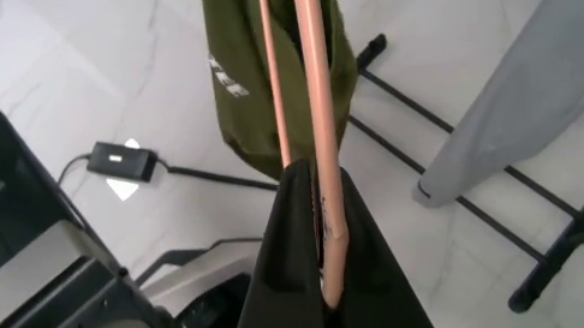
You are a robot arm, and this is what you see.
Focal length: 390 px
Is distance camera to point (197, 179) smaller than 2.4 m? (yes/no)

yes

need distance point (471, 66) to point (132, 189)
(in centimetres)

107.1 cm

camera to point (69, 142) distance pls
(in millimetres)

1266 mm

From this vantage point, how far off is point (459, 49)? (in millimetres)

1171 mm

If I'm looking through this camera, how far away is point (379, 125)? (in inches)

44.2 in

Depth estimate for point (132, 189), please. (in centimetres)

116.7 cm

